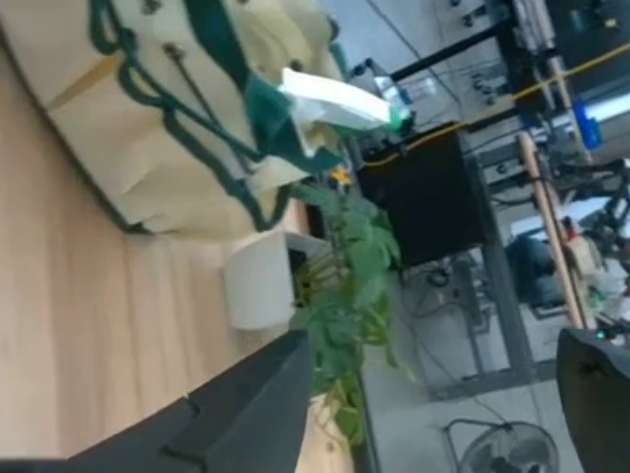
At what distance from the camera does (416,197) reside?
2.58 metres

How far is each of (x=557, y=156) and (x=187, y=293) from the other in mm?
2755

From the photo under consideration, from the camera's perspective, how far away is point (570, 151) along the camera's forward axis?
272.7cm

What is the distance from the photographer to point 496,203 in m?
2.73

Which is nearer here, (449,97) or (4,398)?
(4,398)

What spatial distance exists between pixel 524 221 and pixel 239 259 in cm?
265.6

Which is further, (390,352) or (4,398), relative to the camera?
(390,352)

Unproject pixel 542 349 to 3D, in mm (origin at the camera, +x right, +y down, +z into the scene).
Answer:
(1216, 603, 2679)

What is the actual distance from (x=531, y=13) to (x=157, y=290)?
268.4 centimetres

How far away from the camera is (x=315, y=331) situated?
0.34m

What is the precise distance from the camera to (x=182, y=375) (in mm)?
362

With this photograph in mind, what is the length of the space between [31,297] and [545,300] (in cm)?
250.1

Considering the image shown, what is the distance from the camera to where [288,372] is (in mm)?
87

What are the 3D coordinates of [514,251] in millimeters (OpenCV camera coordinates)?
(978, 71, 2492)

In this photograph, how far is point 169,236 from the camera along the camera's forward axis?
0.36m

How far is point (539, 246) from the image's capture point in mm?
2430

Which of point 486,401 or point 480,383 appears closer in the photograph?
point 480,383

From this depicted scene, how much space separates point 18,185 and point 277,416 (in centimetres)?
28.4

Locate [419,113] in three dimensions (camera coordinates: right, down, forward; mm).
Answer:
(669, -775, 3332)

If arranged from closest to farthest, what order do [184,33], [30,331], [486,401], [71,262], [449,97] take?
1. [184,33]
2. [30,331]
3. [71,262]
4. [486,401]
5. [449,97]

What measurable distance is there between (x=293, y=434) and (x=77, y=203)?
0.29m

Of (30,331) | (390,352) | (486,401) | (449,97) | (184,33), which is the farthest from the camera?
(449,97)

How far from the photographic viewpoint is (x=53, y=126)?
13.51 inches
